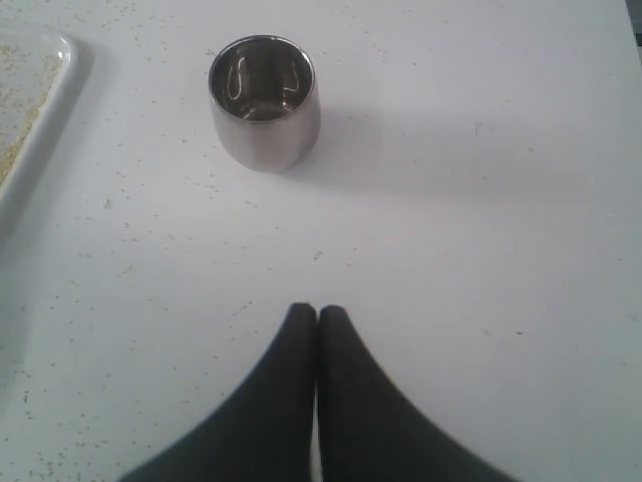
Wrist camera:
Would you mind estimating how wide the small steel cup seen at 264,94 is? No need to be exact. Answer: I'd put it at 7 centimetres.
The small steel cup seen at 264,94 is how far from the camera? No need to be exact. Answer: The small steel cup seen at 264,94 sits about 36 centimetres away.
